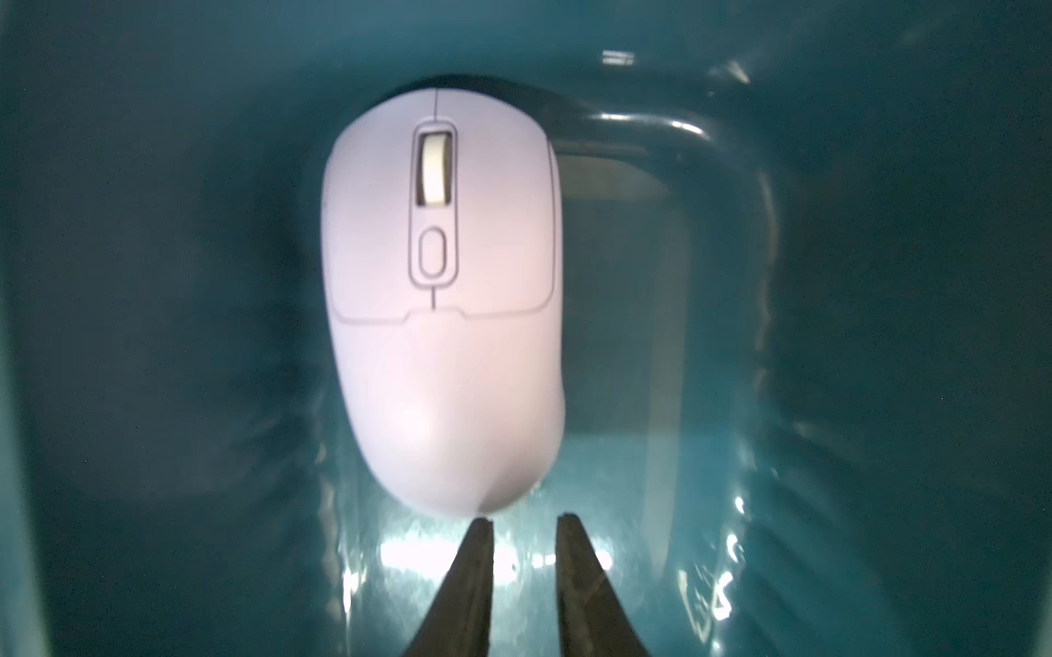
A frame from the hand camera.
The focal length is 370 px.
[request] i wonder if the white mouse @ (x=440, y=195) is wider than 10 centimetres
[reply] No.
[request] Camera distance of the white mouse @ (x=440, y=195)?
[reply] 2.9 inches.
